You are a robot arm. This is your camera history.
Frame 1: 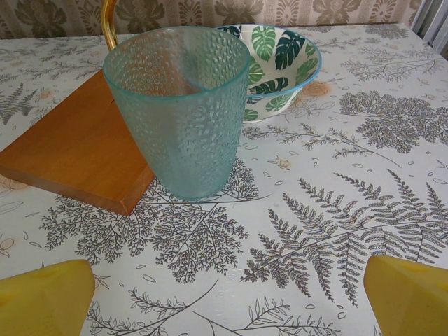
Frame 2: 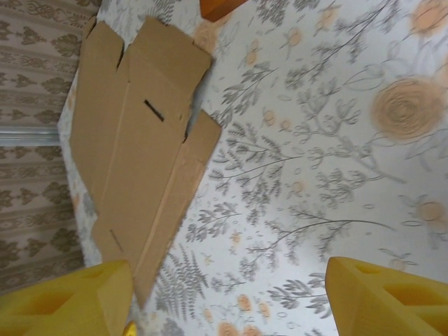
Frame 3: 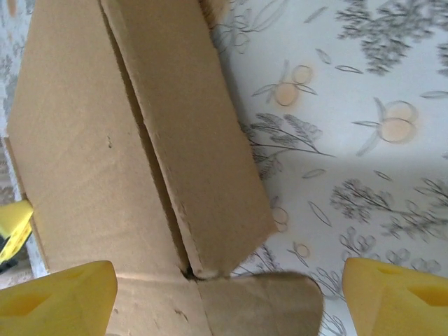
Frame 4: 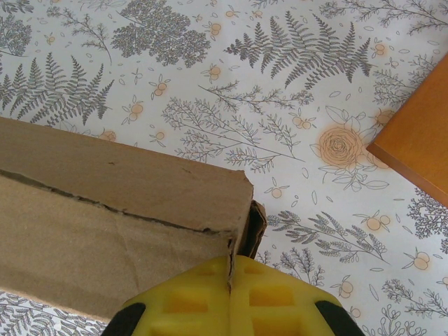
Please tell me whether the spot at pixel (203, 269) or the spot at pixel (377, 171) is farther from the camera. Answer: The spot at pixel (377, 171)
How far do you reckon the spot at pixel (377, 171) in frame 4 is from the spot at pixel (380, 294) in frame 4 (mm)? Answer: 108 mm
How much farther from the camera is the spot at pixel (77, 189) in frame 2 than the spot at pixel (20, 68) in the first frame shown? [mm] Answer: 359 mm
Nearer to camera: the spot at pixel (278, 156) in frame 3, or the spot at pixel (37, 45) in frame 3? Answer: The spot at pixel (278, 156) in frame 3
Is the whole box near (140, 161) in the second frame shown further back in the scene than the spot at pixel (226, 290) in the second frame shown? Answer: Yes
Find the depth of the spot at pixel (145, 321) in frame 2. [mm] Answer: 465 mm
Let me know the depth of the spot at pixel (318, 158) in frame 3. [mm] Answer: 121 mm
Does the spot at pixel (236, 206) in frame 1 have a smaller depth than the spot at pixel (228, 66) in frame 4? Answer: Yes
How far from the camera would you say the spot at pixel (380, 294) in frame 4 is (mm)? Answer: 227 mm
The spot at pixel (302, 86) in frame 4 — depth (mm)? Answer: 287 mm
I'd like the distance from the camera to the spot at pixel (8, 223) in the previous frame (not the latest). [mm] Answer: 266 mm
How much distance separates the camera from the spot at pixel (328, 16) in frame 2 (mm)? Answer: 203 mm
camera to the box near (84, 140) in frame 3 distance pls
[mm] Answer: 139 mm
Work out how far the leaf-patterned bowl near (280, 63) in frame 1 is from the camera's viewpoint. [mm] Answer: 269 mm
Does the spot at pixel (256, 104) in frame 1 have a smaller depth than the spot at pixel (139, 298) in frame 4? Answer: No
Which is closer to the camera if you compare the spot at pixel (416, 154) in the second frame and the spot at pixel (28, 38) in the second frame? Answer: The spot at pixel (416, 154) in the second frame
